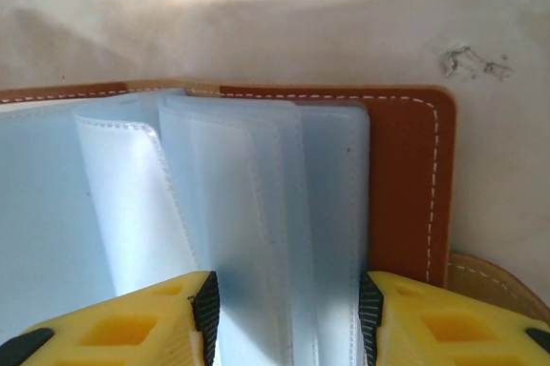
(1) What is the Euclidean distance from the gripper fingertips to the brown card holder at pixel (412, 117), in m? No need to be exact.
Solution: roughly 0.05 meters
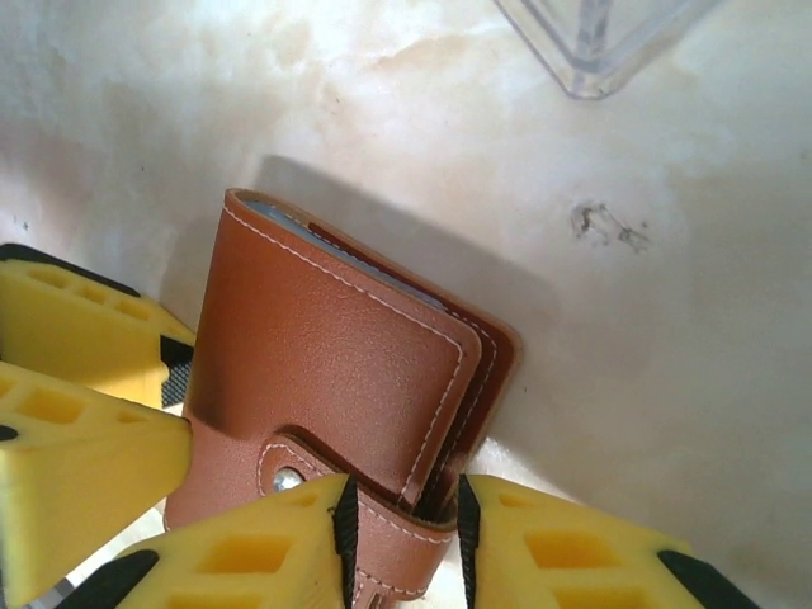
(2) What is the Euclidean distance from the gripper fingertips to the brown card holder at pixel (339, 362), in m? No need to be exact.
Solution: roughly 0.03 meters
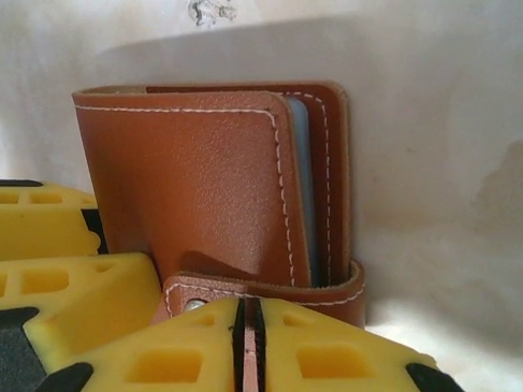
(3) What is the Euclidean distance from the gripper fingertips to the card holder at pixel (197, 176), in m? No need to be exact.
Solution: roughly 0.03 meters
